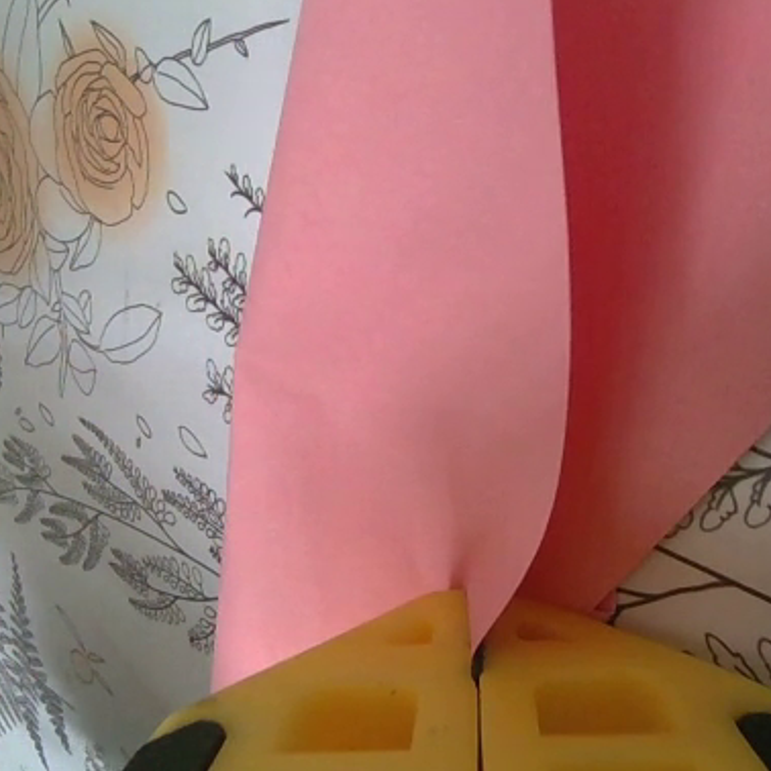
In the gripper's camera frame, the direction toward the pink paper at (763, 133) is up.
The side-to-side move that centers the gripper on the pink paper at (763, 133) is 0.022 meters to the right.
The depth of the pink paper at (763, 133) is 0.062 meters.
